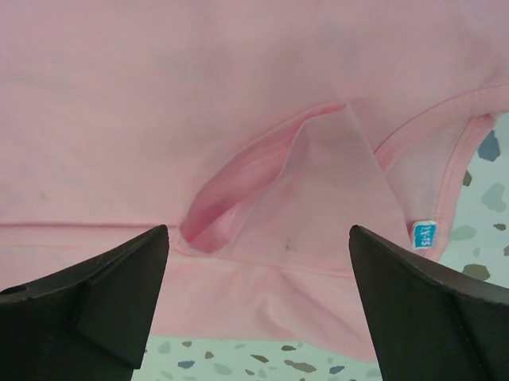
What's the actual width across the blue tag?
1.6 centimeters.
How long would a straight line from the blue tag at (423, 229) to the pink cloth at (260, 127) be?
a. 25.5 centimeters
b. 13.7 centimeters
b
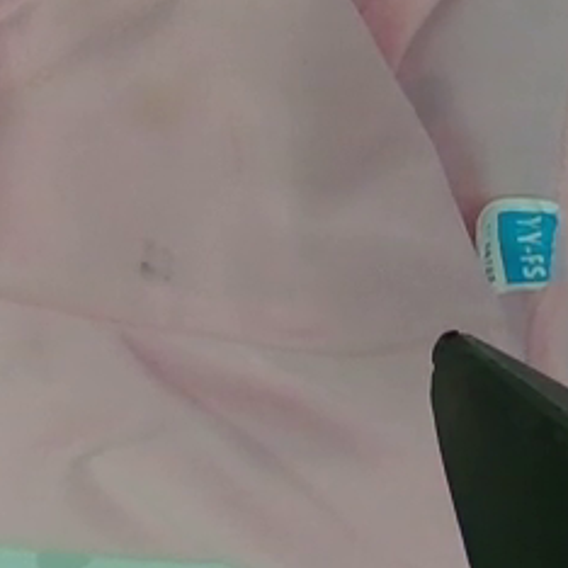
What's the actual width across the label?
1.8 centimeters.
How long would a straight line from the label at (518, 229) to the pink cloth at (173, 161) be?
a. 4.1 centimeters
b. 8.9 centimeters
b
